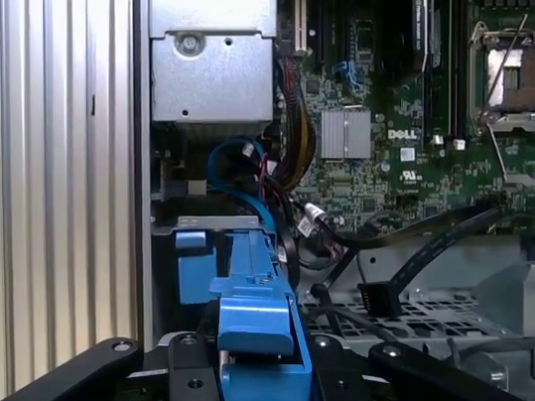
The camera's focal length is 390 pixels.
| width of the small black connector at [381, 303] in scene | 1.4 centimetres |
| the silver box-shaped power supply at [213, 0] z distance from camera | 19.9 centimetres |
| depth reading for the small black connector at [381, 303] | 15.7 centimetres |
